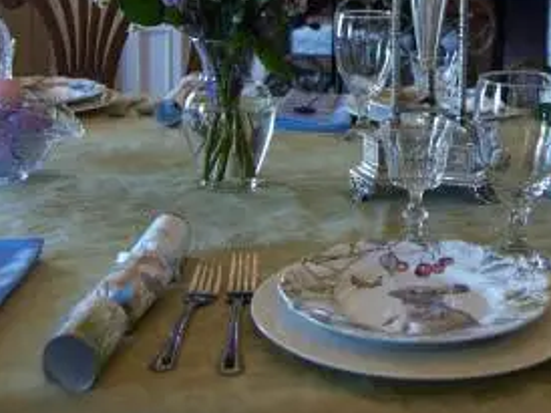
Estimate the true distance between the white plate at [421, 361] and the glass vase at [228, 117]. No need to be exact.
about 0.6 m
The spot at [212, 150] and the decorated floral plate at [415, 293]: distance? No need to be exact.
about 0.5 m
From the camera, how far is the decorated floral plate at [415, 293]? No need to be exact.
about 1.5 m
In terms of depth, which comes first from the camera: the glass vase or the white plate at [421, 361]?
the white plate
What depth would a depth sensor at the camera report for the wine glass at [519, 146]? No need to be exact.
about 1.6 m
The spot at [222, 170] is how far from the camera? No need to be exact.
about 1.8 m
What depth does the camera see the spot at [545, 113] at? No need to be exact.
about 1.6 m
